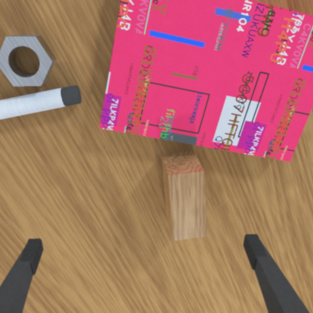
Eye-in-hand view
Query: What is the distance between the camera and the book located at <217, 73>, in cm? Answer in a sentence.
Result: Relative to the camera, the book located at <217, 73> sits at a depth of 28.7 centimeters.
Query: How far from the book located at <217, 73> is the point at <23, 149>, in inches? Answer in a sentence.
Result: A string stretched from the point at <23, 149> to the book located at <217, 73> would measure 7.5 inches.
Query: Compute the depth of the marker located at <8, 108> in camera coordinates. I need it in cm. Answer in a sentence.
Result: Along the camera's viewing axis, the marker located at <8, 108> is 28.2 centimeters out.
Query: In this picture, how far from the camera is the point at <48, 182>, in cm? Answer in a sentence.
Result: The camera sees the point at <48, 182> at a depth of 33.1 centimeters.
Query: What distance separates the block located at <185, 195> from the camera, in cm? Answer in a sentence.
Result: The z-distance from the camera to the block located at <185, 195> is 29.7 centimeters.
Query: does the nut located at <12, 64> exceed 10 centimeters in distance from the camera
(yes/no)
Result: Yes
